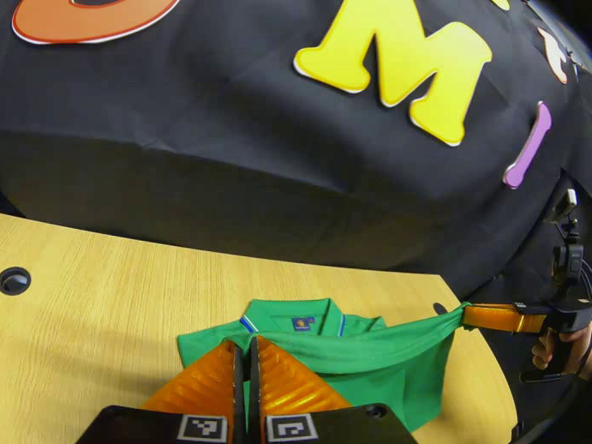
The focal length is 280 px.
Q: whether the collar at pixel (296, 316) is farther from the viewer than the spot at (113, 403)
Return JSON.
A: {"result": true}
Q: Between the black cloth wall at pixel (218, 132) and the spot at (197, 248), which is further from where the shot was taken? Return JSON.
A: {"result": "spot at (197, 248)"}
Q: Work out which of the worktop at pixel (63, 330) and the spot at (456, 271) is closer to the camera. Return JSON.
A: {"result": "worktop at pixel (63, 330)"}
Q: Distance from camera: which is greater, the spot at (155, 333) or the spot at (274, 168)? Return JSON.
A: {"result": "spot at (274, 168)"}
